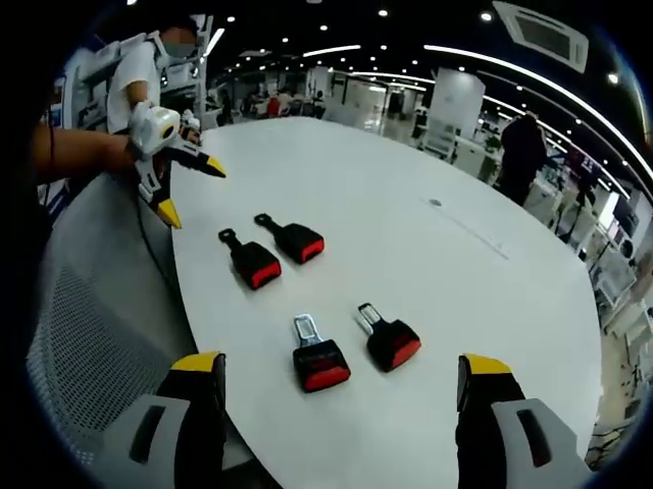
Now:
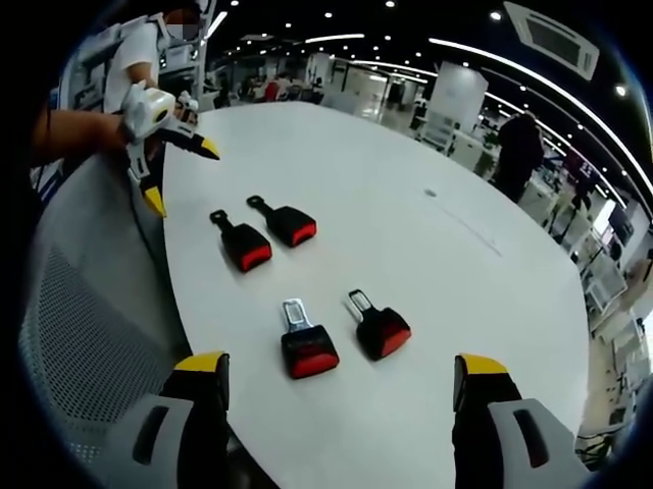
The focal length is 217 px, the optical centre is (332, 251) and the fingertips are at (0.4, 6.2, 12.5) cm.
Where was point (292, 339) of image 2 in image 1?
[303, 353]
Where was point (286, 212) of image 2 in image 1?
[293, 229]
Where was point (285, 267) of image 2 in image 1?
[294, 283]
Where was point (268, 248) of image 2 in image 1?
[277, 265]
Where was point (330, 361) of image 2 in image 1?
[341, 374]
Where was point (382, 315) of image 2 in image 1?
[391, 327]
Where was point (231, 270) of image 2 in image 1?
[241, 288]
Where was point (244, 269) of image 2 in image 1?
[254, 286]
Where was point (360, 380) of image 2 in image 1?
[372, 391]
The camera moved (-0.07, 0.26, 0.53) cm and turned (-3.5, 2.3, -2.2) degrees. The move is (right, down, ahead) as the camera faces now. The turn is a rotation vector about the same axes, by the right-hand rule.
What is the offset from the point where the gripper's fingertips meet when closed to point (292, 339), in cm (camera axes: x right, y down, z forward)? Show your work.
In image 1: (303, 353)
Lens distortion: small
Without the rotation = (303, 353) rotated by (3.5, -2.3, 2.2) degrees = (291, 337)
Parallax in y = 337 - 339 = -2 px, too small to triangulate
Estimated depth: about 19.8 cm
Right of the camera: about -4.0 cm
Down from the camera: about 8.6 cm
From the fingertips = (right, down, depth) - fingertips = (-4.0, 8.6, 19.8) - (0.4, 6.2, 12.5) = (-4.4, 2.4, 7.3) cm
Between the fingers? no
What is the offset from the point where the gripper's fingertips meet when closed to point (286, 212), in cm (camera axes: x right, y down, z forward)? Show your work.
In image 1: (293, 229)
Lens distortion: small
Without the rotation = (293, 229) rotated by (3.5, -2.3, 2.2) degrees = (285, 214)
Parallax in y = 214 - 212 = 2 px, too small to triangulate
Estimated depth: about 33.4 cm
Right of the camera: about -7.3 cm
Down from the camera: about -6.2 cm
From the fingertips = (right, down, depth) - fingertips = (-7.3, -6.2, 33.4) - (0.4, 6.2, 12.5) = (-7.7, -12.4, 20.9) cm
Between the fingers? no
